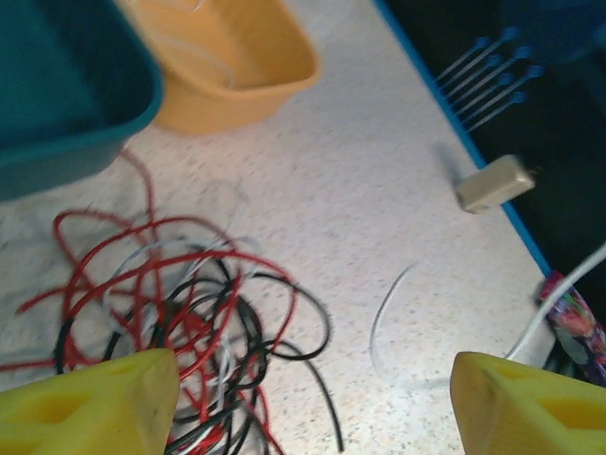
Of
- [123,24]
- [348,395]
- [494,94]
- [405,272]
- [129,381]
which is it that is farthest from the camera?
[494,94]

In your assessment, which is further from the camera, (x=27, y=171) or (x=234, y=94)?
(x=234, y=94)

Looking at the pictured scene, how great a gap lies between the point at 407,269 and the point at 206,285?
0.218 metres

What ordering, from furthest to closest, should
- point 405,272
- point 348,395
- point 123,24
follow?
1. point 405,272
2. point 348,395
3. point 123,24

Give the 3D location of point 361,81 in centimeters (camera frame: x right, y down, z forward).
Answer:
(7.7, -19.2, 51.4)

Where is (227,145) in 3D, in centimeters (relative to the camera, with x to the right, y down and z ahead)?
(-6.2, -6.7, 32.2)

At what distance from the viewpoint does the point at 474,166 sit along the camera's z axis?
614 millimetres

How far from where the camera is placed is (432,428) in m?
0.316

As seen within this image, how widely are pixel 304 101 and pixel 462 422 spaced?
376 mm

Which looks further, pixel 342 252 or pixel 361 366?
pixel 342 252

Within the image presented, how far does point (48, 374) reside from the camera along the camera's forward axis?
0.187 metres

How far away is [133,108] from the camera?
0.231 meters

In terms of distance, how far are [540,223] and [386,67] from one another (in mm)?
362

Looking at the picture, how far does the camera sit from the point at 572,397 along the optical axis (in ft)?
0.224

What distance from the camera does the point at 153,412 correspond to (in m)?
0.082

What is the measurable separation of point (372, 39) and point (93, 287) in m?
0.550

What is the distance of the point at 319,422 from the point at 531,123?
22.97 inches

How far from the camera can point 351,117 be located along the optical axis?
45.8cm

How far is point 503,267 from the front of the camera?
52.1 centimetres

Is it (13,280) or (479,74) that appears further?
(479,74)

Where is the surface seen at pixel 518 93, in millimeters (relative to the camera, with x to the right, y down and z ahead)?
(346, -215, 617)

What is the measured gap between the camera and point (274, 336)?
0.886 ft

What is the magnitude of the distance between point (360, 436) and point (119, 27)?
30.6 cm
